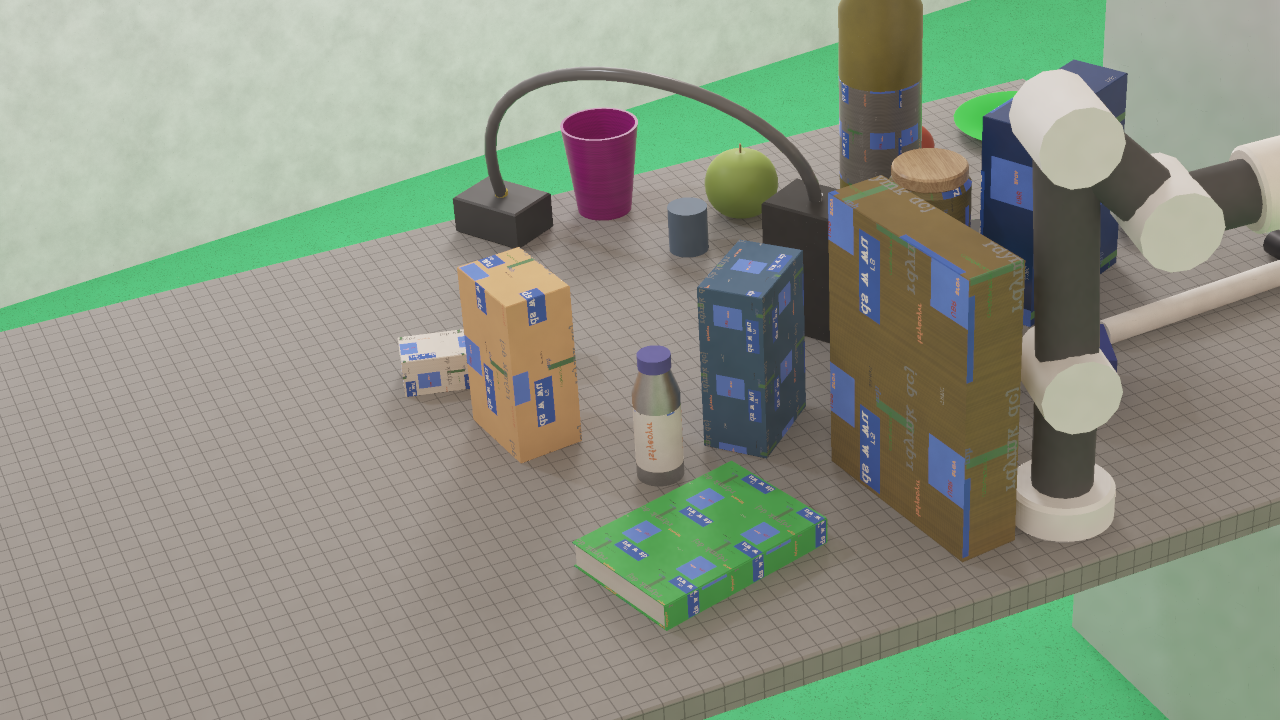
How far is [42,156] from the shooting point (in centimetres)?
415.5

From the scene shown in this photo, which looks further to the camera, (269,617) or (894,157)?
(894,157)

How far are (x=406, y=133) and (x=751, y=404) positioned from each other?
2.658 metres

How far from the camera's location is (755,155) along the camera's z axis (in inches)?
95.52

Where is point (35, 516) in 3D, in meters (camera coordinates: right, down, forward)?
(-0.544, 0.141, 2.031)

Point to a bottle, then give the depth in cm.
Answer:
(657,419), 198.1 cm

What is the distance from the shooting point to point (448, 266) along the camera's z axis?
94.42 inches

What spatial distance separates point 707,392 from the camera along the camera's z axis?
80.24 inches

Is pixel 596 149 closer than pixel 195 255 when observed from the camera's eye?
Yes

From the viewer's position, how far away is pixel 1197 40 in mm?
2597

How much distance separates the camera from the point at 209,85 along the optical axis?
4283 millimetres

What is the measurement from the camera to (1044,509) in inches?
74.71

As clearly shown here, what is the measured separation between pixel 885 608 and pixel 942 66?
3.258m

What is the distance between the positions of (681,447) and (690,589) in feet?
0.668

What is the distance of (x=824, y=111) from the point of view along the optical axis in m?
4.789

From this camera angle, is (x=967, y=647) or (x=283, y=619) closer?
(x=283, y=619)

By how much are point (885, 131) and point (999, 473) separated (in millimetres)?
604

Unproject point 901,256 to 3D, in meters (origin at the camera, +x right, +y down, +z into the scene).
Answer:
(0.212, -0.084, 1.830)
